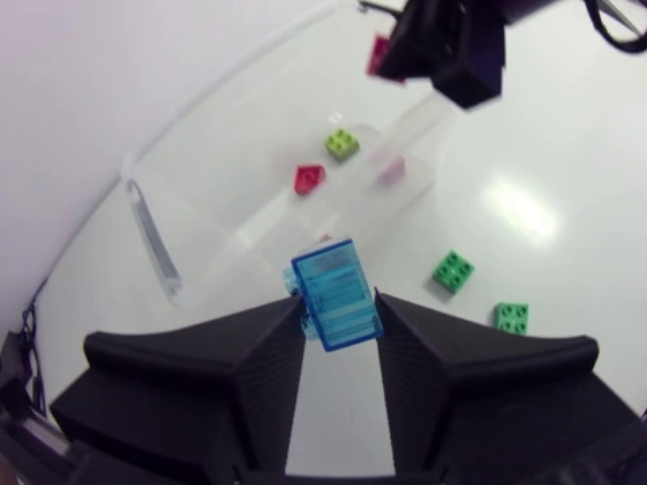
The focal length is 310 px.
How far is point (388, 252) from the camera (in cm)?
32.3
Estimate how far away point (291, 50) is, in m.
0.524
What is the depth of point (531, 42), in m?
0.420
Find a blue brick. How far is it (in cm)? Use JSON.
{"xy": [336, 286], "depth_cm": 10.0}
